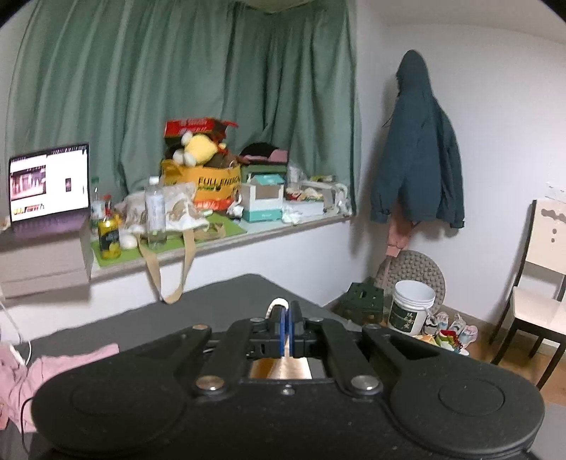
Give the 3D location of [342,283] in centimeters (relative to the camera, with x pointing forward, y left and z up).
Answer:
(158.2, -32.6, -23.0)

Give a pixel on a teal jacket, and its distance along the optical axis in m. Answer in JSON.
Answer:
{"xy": [417, 151], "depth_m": 1.093}

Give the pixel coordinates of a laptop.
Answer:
(48, 184)

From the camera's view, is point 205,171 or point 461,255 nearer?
point 205,171

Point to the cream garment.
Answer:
(279,302)

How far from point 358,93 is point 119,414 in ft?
4.744

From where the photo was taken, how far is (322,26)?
1.065 meters

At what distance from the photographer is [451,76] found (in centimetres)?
111.9

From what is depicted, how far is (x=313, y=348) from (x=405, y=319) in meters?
1.379

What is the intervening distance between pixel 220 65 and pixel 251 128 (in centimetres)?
44.9

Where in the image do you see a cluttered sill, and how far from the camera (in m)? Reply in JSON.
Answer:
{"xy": [212, 226], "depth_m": 0.870}

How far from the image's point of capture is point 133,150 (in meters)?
1.000

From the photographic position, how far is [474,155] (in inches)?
46.39

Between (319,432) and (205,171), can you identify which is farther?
(205,171)

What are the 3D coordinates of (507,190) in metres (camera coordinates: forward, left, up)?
(1.082, -1.235, 0.314)

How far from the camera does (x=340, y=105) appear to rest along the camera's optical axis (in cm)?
117.4

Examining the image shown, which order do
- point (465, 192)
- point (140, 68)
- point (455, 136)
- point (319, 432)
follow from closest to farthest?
point (319, 432) → point (140, 68) → point (455, 136) → point (465, 192)

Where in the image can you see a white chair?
(546, 249)

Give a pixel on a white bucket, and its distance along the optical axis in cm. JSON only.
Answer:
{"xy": [410, 310], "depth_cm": 125.4}

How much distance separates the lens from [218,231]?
33.40 inches

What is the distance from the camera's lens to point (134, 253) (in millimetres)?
660

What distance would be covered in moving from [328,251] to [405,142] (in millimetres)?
676

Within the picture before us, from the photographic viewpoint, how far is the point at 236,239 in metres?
0.868
